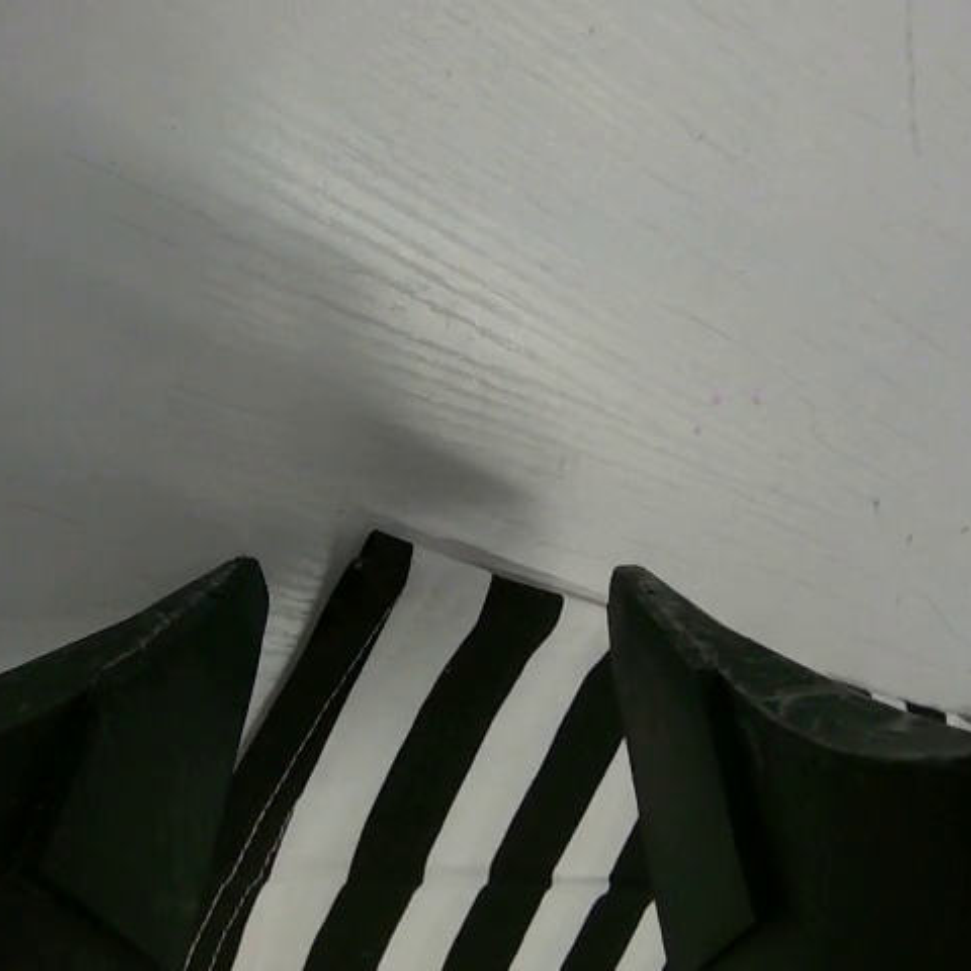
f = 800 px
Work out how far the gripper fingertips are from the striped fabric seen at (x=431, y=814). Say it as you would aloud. Seven centimetres.
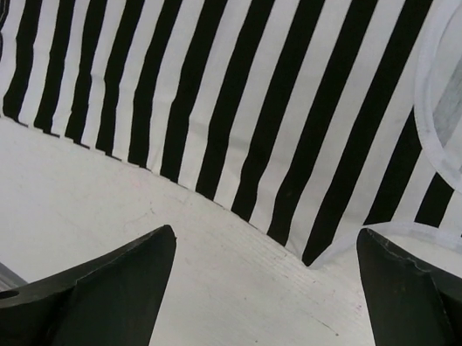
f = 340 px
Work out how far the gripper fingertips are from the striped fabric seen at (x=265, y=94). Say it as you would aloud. Eighteen centimetres.
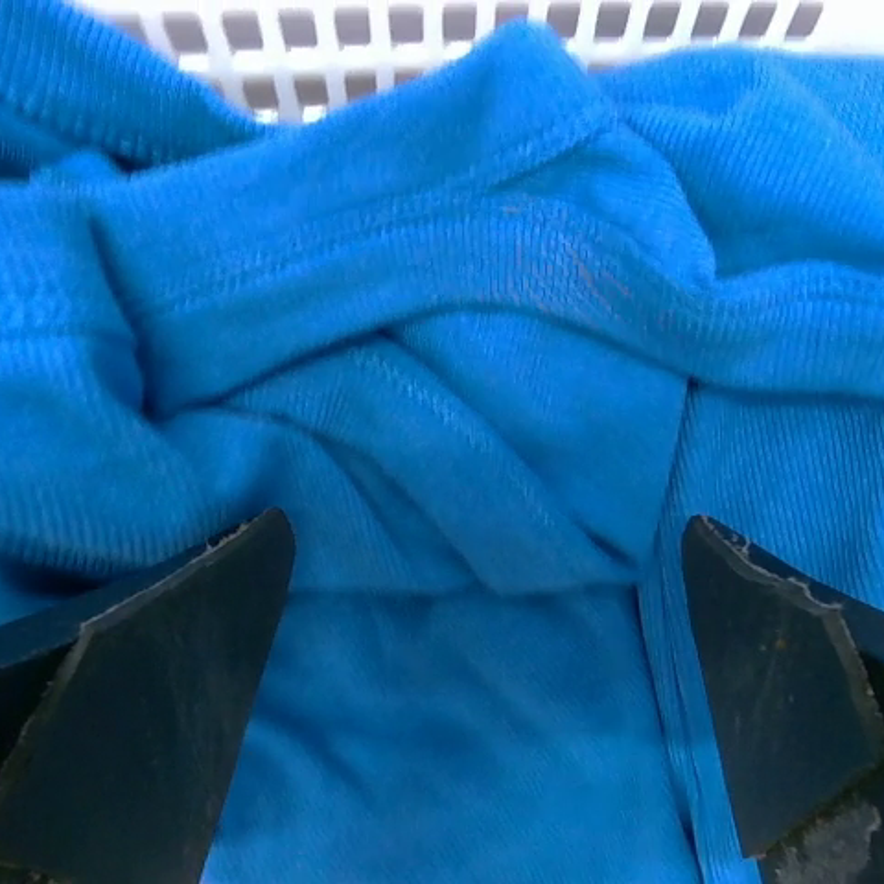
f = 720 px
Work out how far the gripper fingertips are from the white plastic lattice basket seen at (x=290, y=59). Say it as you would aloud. Ten centimetres.
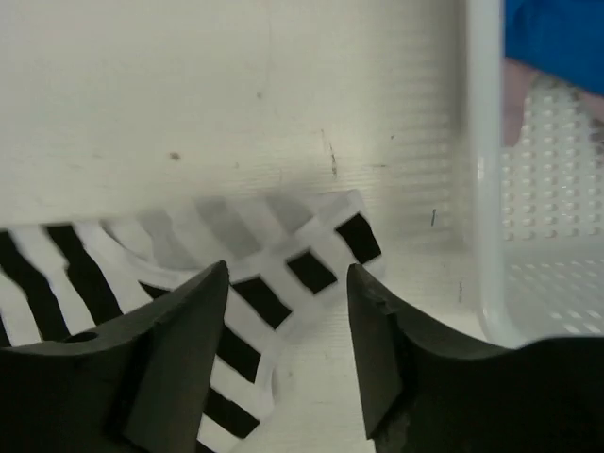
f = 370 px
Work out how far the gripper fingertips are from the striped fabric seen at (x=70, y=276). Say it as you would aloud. Twenty-one centimetres.
